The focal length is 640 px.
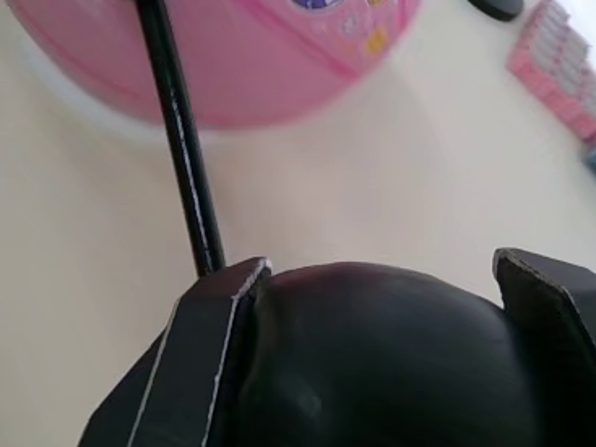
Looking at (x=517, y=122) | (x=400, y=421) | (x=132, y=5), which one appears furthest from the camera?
(x=517, y=122)

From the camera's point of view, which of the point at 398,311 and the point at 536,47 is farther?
the point at 536,47

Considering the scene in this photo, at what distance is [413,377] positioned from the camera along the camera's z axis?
2.64 inches

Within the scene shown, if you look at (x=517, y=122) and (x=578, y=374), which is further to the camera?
(x=517, y=122)

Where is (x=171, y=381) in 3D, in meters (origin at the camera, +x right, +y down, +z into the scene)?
(-0.013, 0.016, 0.066)

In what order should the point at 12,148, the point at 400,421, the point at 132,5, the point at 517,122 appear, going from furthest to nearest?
the point at 517,122
the point at 12,148
the point at 132,5
the point at 400,421

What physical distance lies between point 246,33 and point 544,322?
0.16m

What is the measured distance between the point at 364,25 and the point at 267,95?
0.04 metres

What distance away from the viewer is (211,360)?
68mm

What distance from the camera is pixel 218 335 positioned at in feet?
0.24

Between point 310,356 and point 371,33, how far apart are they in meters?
0.18

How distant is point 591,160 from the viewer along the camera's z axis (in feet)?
1.60

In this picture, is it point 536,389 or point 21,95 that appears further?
point 21,95

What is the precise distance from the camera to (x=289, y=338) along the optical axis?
72 mm

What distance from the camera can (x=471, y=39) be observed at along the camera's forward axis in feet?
1.65

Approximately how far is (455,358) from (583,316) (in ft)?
0.05

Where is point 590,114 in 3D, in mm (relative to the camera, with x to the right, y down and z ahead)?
(242, -90, 513)

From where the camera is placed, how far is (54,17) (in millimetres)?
215

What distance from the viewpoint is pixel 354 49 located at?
0.761ft

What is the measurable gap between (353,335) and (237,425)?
1.6cm

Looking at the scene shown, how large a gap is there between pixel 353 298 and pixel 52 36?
18.9 centimetres

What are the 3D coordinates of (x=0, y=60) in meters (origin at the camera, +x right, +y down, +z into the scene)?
(-0.119, -0.065, 0.259)

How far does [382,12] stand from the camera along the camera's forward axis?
0.744 ft
